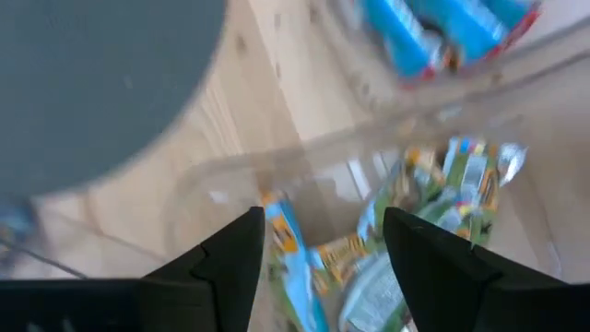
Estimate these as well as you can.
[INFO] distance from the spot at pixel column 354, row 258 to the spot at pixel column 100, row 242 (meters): 0.201
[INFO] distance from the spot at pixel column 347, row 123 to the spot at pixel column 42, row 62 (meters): 0.264
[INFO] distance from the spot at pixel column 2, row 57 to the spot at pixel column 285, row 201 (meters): 0.274
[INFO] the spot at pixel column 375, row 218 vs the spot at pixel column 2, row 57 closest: spot at pixel column 375, row 218
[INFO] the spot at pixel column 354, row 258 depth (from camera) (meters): 0.207
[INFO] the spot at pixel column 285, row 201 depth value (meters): 0.231
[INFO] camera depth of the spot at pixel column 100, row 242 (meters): 0.239
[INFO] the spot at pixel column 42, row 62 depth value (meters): 0.253
